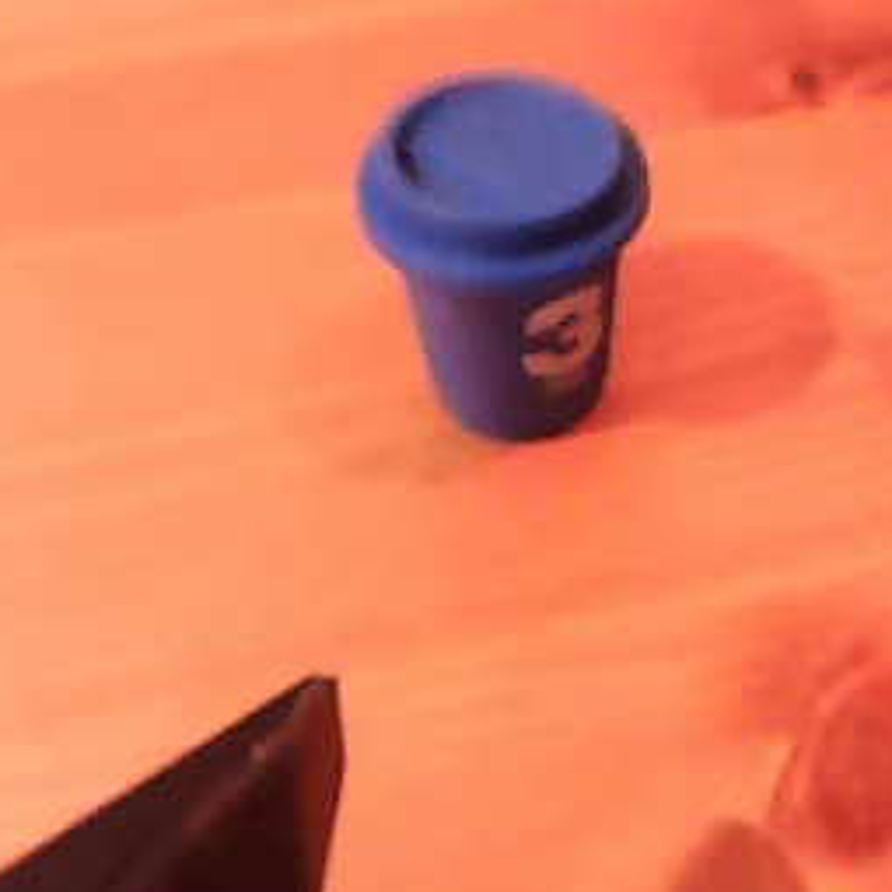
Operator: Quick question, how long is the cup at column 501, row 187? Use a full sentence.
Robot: A ruler laid along the cup at column 501, row 187 would read about 4.5 cm.
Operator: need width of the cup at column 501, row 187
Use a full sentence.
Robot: Width-wise, the cup at column 501, row 187 comes in at 3.0 cm.
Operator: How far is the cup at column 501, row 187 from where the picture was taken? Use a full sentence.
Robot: The camera's distance to the cup at column 501, row 187 comes out to 17.7 cm.
